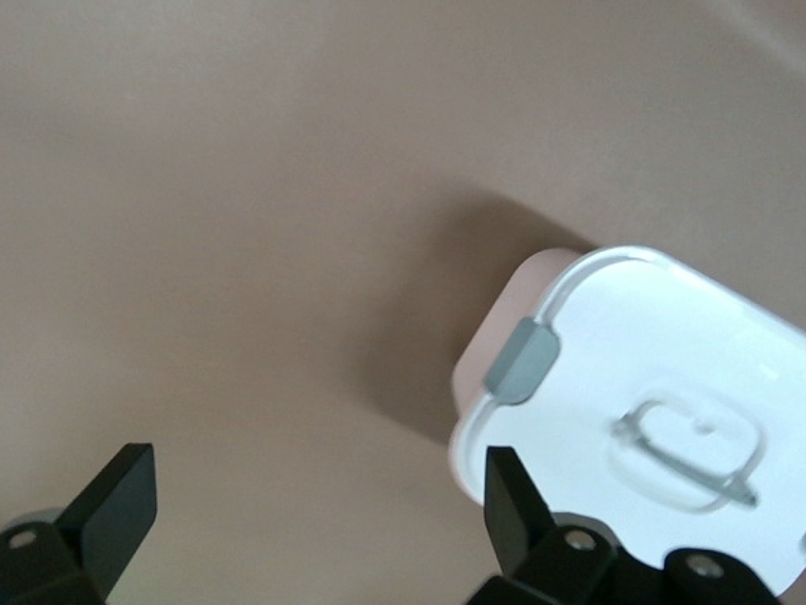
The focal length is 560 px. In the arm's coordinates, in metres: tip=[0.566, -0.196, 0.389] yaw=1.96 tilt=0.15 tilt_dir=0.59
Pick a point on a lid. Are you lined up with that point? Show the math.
Lid: at (650, 398)
Spot straight below the gripper: (331, 236)
Error right in the picture: about 0.242 m
Error up in the picture: about -0.106 m
Picture right, in the arm's axes = (cos(yaw), sin(yaw)) = (cos(1.96), sin(1.96)) = (-0.379, 0.925)
Picture up, in the arm's axes = (-sin(yaw), cos(yaw)) = (-0.925, -0.379)
Move = error right * picture right + error up * picture up = 0.242 * (-0.379, 0.925) + (-0.106) * (-0.925, -0.379) = (0.006, 0.264) m
New position = tip + move = (0.566, -0.196) + (0.006, 0.264) = (0.572, 0.068) m
Length of the move = sqrt(0.006^2 + 0.264^2) = 0.264 m
Lined up (within 0.02 m)? 0.264 >= 0.02, so no
